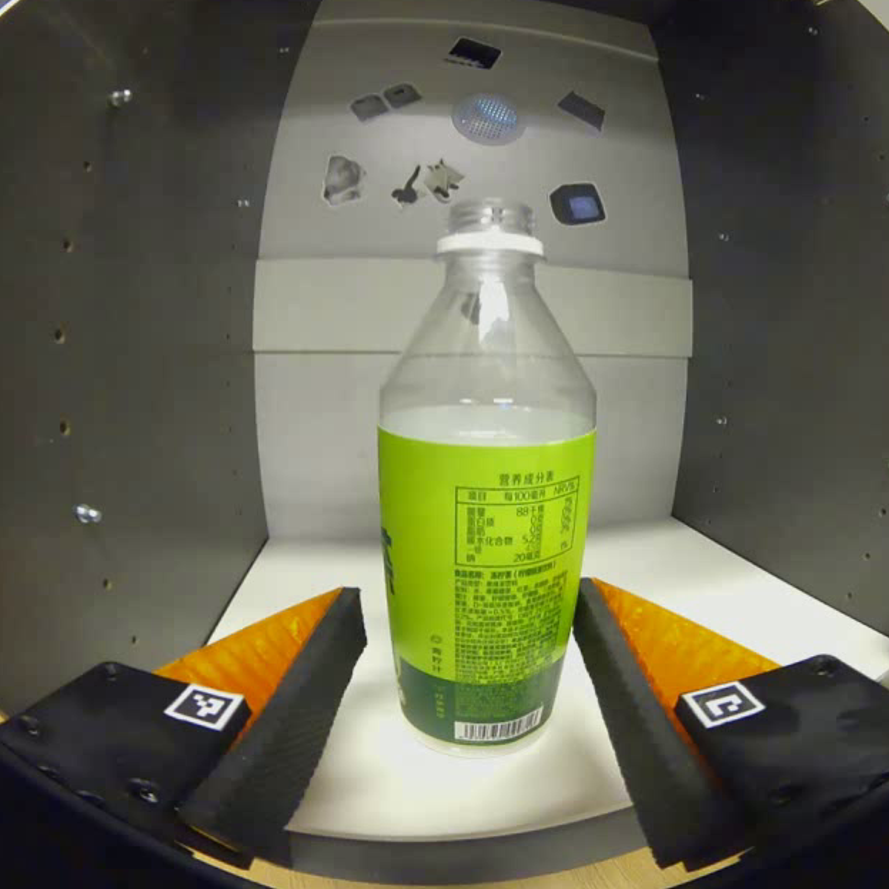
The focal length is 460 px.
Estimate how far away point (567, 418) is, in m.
0.103
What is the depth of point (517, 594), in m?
0.099
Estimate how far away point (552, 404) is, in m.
0.102
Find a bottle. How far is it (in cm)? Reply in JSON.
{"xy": [487, 433], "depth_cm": 9.7}
